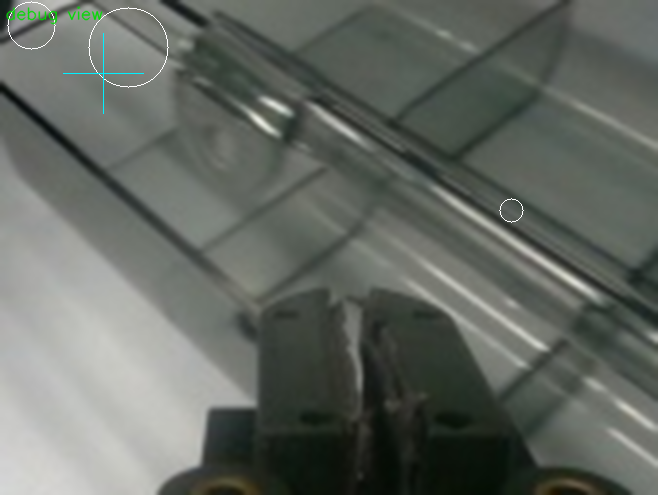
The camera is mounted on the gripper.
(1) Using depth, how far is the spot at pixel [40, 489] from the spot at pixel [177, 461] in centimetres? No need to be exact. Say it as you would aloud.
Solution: Three centimetres
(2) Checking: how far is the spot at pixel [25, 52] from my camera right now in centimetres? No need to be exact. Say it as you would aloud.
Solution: Eighteen centimetres
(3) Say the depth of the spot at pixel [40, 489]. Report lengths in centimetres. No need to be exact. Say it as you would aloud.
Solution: Sixteen centimetres
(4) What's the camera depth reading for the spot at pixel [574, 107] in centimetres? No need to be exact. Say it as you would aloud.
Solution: Twenty-two centimetres
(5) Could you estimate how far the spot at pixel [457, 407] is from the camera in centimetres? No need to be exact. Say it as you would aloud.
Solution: Eight centimetres
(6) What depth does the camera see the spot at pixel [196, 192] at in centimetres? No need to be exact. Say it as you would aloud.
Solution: Twenty centimetres
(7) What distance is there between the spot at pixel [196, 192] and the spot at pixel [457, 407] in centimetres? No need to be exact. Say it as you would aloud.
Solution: Fourteen centimetres
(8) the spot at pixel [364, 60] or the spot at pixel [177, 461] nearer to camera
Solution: The spot at pixel [177, 461]
